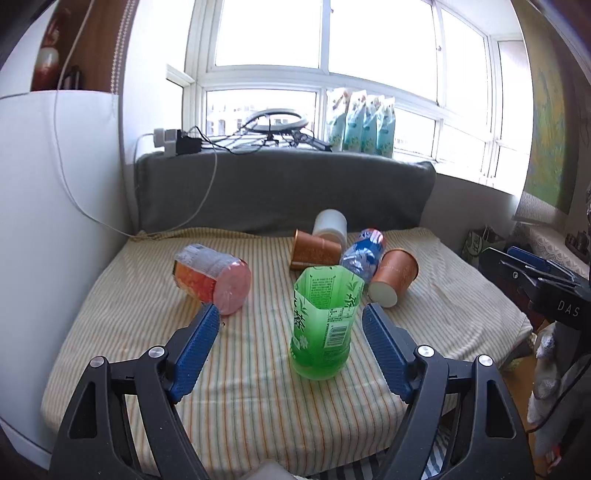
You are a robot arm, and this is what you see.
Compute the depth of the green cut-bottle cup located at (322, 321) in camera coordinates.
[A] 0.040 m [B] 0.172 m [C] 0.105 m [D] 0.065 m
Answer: B
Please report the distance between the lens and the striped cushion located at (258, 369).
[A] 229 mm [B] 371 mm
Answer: A
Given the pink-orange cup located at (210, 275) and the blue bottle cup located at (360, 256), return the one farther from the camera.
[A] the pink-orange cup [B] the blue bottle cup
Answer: B
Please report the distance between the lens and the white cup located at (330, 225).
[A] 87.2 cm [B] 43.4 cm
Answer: B
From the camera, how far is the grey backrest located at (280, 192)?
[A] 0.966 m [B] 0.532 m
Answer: B
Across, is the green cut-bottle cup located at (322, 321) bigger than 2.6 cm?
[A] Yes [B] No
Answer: A
